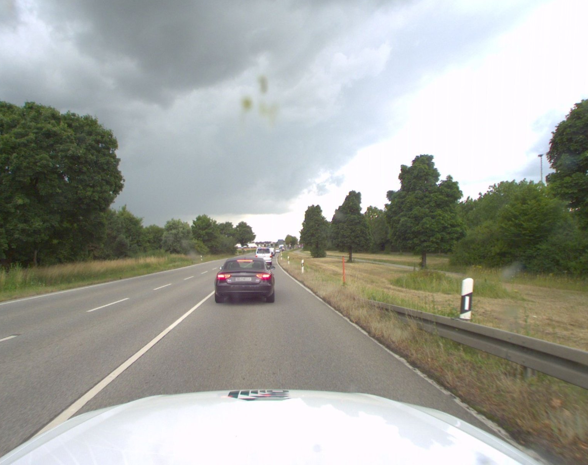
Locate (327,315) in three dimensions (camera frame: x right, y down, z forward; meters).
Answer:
(0.75, 1.99, 9.08)

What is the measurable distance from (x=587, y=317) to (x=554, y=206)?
81.1 ft

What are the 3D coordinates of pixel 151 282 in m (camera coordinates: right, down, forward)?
(-7.57, 2.63, 18.75)

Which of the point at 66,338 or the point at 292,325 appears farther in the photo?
the point at 292,325

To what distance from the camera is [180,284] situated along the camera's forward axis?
17.9 metres

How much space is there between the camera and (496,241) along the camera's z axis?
141 ft

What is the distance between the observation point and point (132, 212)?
51687 mm

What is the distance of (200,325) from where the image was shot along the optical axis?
756 centimetres

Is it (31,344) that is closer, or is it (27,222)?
(31,344)

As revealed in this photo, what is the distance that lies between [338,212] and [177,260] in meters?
23.8

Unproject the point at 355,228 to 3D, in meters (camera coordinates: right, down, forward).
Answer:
(8.23, -0.50, 53.45)

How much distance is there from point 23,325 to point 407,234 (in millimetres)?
30703

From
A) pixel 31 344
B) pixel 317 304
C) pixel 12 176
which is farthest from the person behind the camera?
pixel 12 176

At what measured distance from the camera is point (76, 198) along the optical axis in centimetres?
1940

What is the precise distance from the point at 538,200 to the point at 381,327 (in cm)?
3553

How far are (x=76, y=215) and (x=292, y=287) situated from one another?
51.6 feet

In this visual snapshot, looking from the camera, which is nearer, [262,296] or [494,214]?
[262,296]

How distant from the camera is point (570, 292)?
68.5 ft

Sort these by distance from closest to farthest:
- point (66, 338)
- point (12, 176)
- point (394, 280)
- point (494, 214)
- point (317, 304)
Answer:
point (66, 338)
point (317, 304)
point (12, 176)
point (394, 280)
point (494, 214)

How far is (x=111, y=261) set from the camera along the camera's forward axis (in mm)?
34562

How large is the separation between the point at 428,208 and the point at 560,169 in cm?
1539

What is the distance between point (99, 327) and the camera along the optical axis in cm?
727

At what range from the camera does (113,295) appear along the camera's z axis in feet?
43.0
